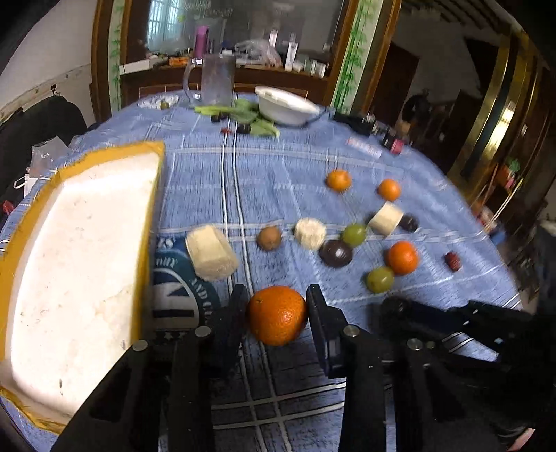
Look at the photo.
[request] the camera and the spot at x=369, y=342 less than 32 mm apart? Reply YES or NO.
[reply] NO
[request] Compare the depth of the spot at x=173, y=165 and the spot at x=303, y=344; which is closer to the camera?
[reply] The spot at x=303, y=344
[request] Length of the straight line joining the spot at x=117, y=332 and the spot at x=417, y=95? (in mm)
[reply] Approximately 3752 mm
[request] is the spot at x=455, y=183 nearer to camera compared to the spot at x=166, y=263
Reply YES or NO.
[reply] NO
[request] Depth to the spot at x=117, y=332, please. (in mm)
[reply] Approximately 112 mm
